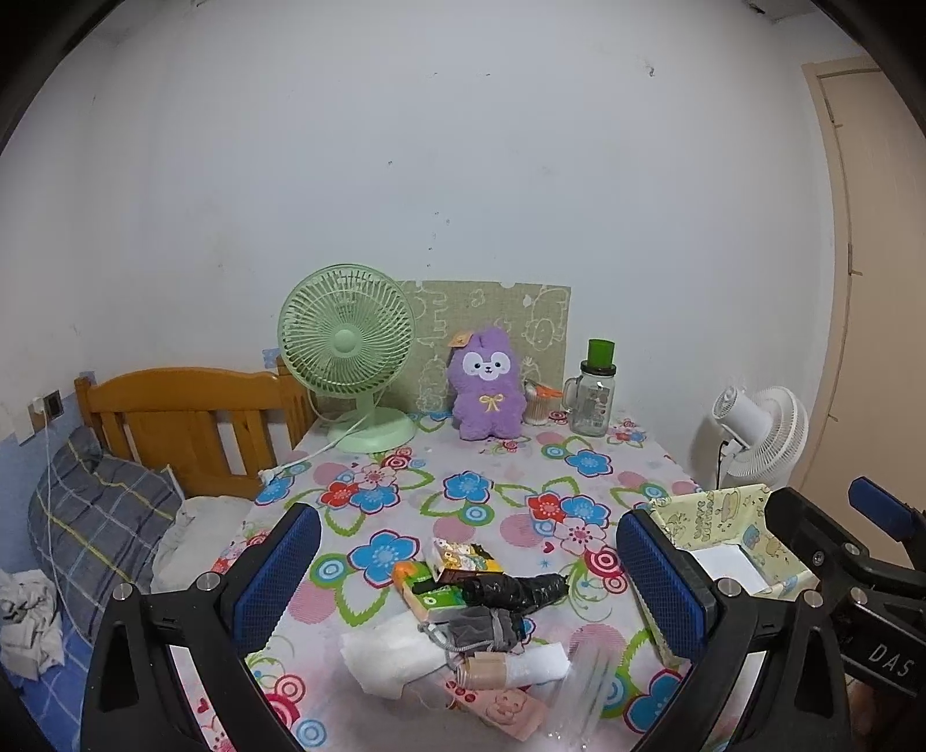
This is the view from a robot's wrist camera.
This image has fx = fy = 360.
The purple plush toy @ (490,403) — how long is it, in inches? Probably 8.4 inches.
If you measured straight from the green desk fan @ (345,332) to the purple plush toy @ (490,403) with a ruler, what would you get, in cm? 29.5 centimeters or so.
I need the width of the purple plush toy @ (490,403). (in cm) 12.6 centimeters, roughly.
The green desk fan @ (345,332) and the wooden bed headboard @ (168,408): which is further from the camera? It's the wooden bed headboard.
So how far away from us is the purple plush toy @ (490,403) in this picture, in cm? Close to 65.9 centimeters.
